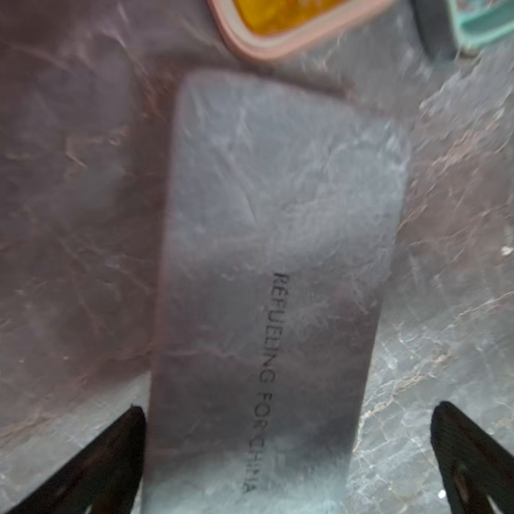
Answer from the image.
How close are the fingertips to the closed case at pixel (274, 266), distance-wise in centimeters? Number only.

4.9

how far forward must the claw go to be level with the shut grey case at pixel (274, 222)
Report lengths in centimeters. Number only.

1.3

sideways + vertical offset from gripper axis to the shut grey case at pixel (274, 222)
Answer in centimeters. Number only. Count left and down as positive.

[0.5, -5.9]

